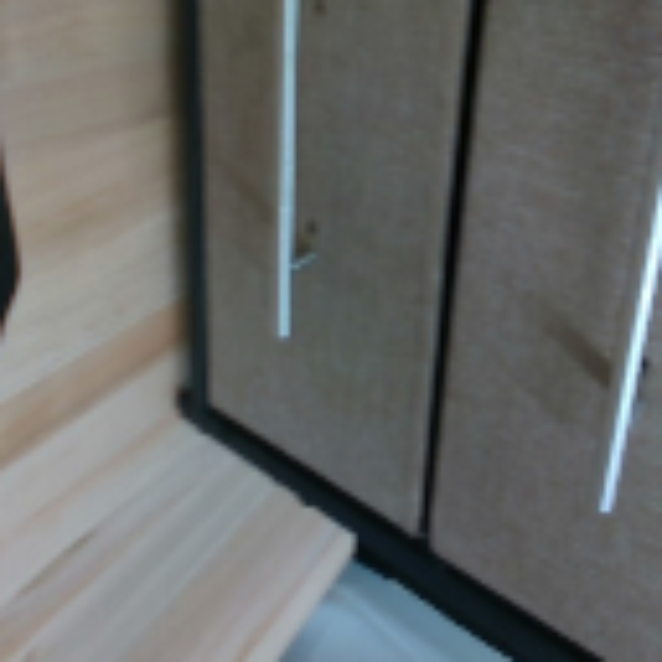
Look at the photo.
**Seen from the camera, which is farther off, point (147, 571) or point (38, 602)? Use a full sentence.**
Depth comparison of point (147, 571) and point (38, 602): the farther is point (147, 571).

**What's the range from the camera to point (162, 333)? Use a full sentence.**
Looking through the camera, point (162, 333) is about 528 millimetres away.

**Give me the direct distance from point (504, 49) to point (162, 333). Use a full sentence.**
Going straight from point (504, 49) to point (162, 333) covers 316 millimetres.

